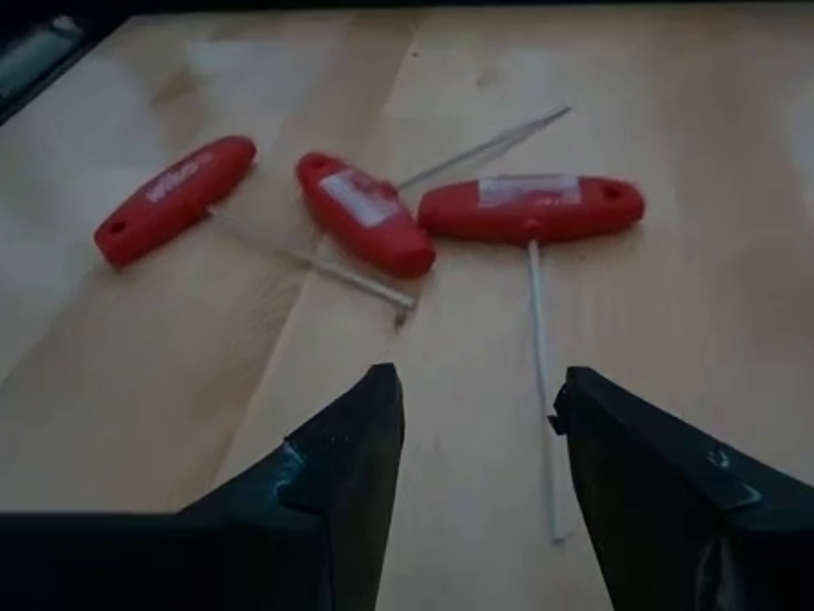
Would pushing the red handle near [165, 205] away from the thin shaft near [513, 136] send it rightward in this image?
No
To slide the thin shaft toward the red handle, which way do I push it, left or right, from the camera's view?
Left
